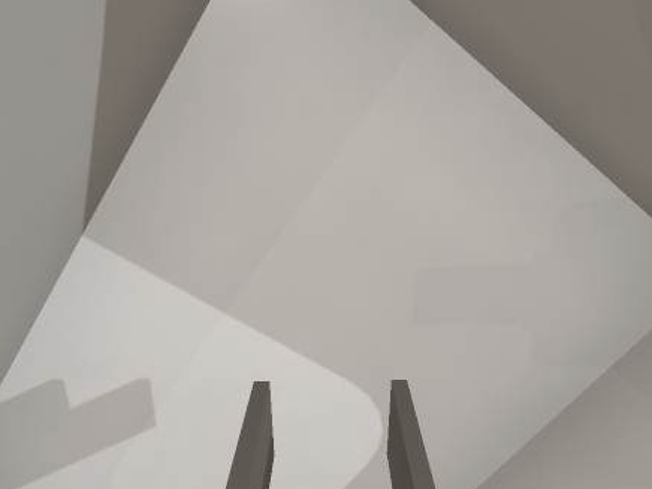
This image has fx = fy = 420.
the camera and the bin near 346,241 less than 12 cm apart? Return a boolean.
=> false
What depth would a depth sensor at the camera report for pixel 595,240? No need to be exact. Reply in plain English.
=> The camera sees pixel 595,240 at a depth of 15 cm.
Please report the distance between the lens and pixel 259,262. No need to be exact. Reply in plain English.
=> Pixel 259,262 has a depth from the camera of 15 cm.
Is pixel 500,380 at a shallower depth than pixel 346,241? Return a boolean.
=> false
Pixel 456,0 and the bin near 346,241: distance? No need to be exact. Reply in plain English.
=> The straight-line distance between pixel 456,0 and the bin near 346,241 is 8 cm.
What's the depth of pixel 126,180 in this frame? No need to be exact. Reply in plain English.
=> The camera is separated from pixel 126,180 by 14 cm.
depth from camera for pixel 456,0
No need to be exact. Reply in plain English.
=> In camera coordinates, pixel 456,0 has a depth of 10 cm.
